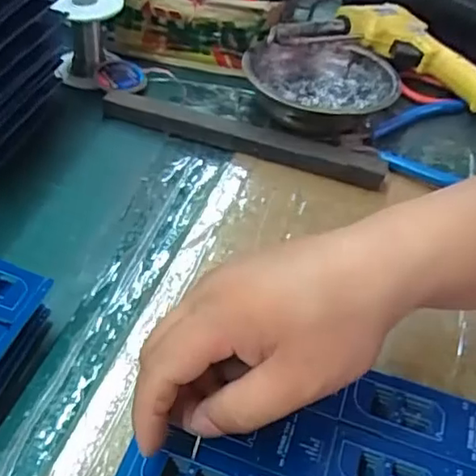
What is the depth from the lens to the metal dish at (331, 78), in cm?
51.1
